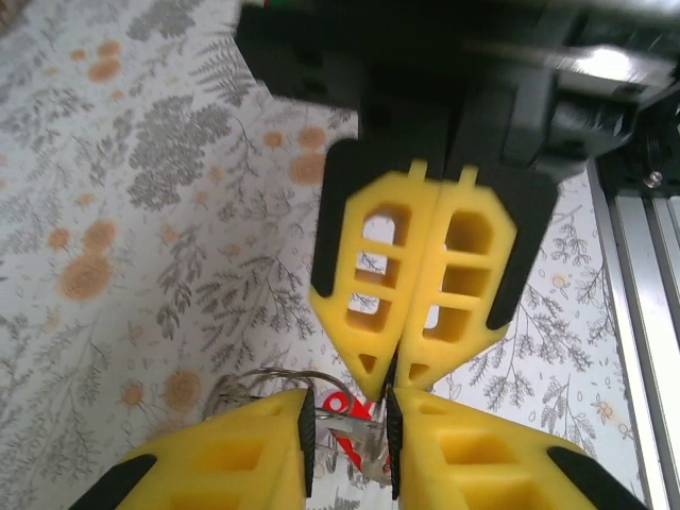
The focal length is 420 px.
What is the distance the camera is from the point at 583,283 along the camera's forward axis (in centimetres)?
32.1

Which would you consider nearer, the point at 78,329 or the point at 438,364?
the point at 438,364

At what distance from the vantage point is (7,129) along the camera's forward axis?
1.496 feet

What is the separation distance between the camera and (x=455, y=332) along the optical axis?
0.105 metres

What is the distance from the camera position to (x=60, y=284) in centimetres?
35.6

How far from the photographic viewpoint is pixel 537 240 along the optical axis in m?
0.093

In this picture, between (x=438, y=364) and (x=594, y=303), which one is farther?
(x=594, y=303)

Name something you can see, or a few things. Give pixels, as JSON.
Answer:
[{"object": "red-tagged key", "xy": [368, 436]}]

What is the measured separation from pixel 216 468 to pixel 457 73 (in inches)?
3.52

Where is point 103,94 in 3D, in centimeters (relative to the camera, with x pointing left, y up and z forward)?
(27.6, 18.6, 47.2)

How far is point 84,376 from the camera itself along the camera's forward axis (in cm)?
31.5

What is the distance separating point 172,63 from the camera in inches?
19.25

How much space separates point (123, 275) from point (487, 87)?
35.2 cm

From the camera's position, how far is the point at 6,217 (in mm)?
396

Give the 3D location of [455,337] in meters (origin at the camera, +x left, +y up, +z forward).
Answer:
(-0.028, -0.021, 0.105)

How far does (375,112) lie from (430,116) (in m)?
0.012

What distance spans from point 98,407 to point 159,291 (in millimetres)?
96
